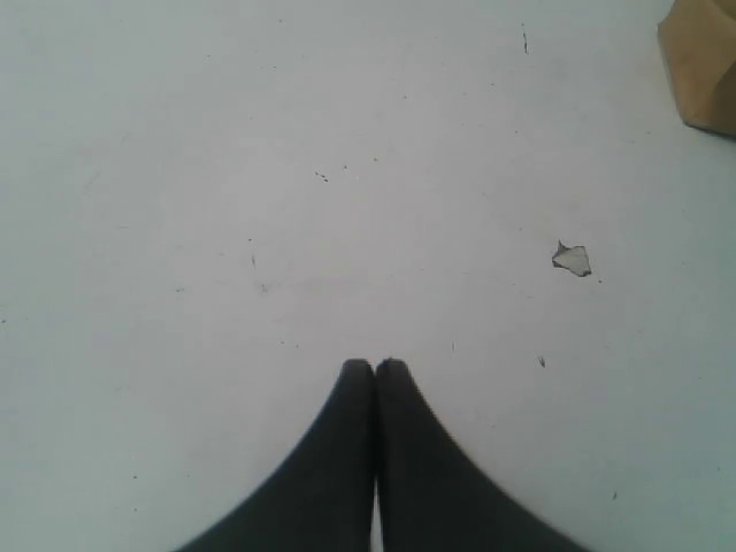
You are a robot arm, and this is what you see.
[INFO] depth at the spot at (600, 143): 36.3 cm
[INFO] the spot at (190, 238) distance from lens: 26.3 cm
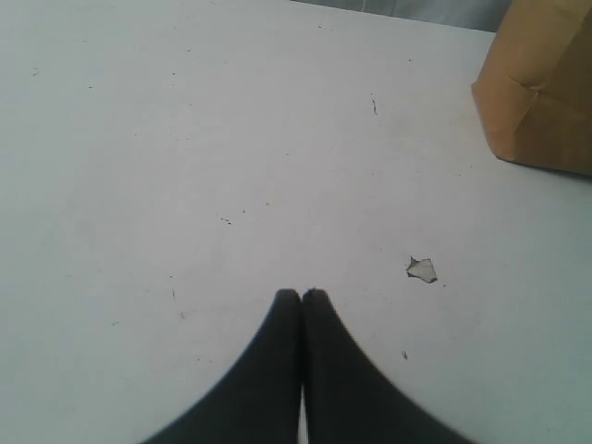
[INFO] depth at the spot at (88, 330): 24.2 cm
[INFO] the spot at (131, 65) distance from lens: 45.0 cm
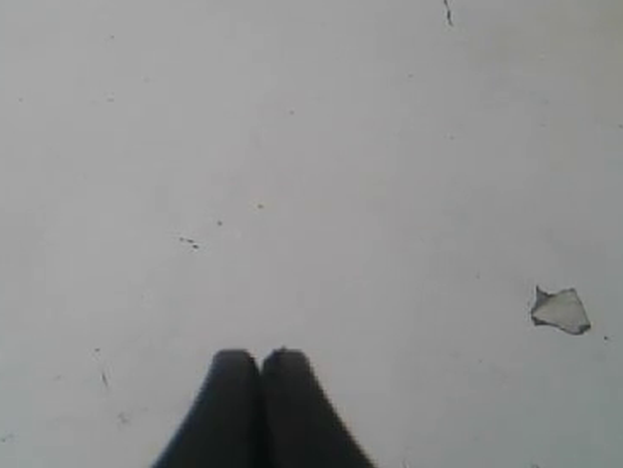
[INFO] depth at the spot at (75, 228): 31.8 cm
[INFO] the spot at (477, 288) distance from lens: 31.5 cm
